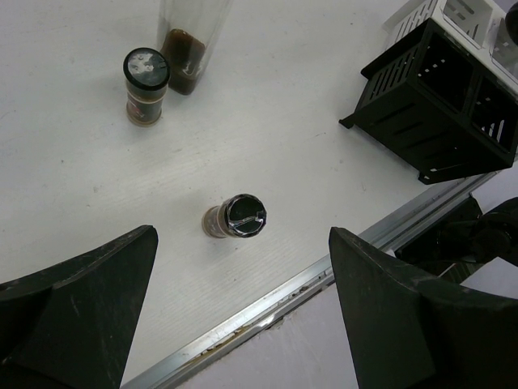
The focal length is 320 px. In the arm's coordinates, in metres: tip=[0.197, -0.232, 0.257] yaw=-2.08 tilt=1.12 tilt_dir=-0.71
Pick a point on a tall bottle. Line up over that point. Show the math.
Tall bottle: at (191, 23)
Spot straight below the gripper: (171, 249)
Offset right in the picture: about -0.013 m (measured parallel to the ground, though from here the point appears right of the landing spot)
Offset up in the picture: about 0.187 m
Picture right, in the arm's axes = (cos(yaw), sin(yaw)) = (cos(-2.08), sin(-2.08)) = (-0.487, -0.873)
Picture up, in the arm's axes = (-sin(yaw), cos(yaw)) = (0.873, -0.487)
Move = offset right * picture right + offset up * picture up = -0.013 * (-0.487, -0.873) + 0.187 * (0.873, -0.487) = (0.170, -0.080) m
Target = tip + move = (0.197, -0.232) + (0.170, -0.080) = (0.367, -0.312) m
Length of the move = sqrt(0.170^2 + (-0.080)^2) = 0.188 m
Already lined up (within 0.02 m)? 0.188 >= 0.02, so no
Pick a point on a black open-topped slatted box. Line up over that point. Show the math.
Black open-topped slatted box: at (432, 104)
Spot straight below the gripper: (171, 249)
Offset right in the picture: about 0.270 m
Offset up in the picture: about 0.166 m
Picture right, in the arm's axes = (cos(yaw), sin(yaw)) = (cos(-2.08), sin(-2.08)) = (-0.487, -0.873)
Picture up, in the arm's axes = (-sin(yaw), cos(yaw)) = (0.873, -0.487)
Move = offset right * picture right + offset up * picture up = 0.270 * (-0.487, -0.873) + 0.166 * (0.873, -0.487) = (0.013, -0.317) m
Target = tip + move = (0.197, -0.232) + (0.013, -0.317) = (0.210, -0.549) m
Length of the move = sqrt(0.013^2 + (-0.317)^2) = 0.317 m
Already lined up (within 0.02 m)? 0.317 >= 0.02, so no
